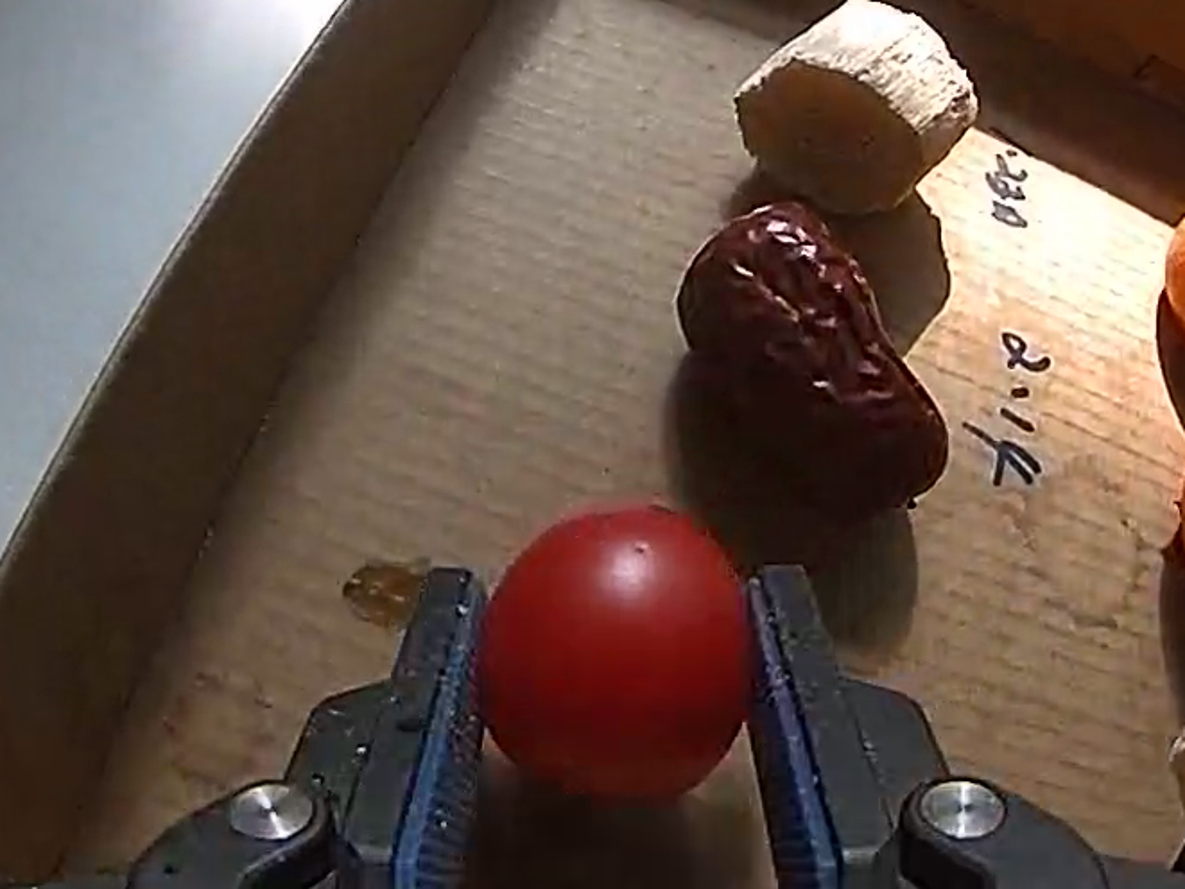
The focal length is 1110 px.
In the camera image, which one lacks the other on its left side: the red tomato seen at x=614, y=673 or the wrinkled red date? The red tomato.
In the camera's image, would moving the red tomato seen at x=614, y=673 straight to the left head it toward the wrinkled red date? No.
